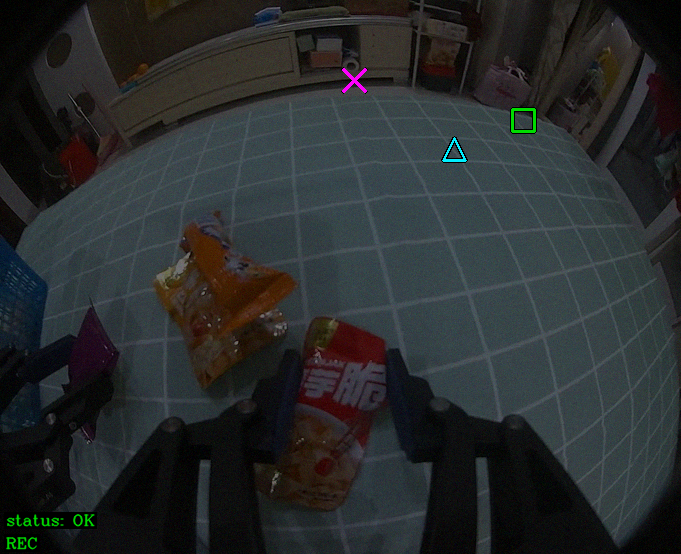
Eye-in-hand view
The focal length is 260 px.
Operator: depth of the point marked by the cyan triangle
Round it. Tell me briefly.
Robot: 21 centimetres or so.
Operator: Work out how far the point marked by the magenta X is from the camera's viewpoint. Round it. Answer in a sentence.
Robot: I'd estimate 107 centimetres.
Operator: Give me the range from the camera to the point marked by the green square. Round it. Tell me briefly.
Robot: About 24 centimetres.
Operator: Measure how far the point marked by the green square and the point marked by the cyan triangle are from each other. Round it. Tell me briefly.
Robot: Best guess: 18 centimetres.
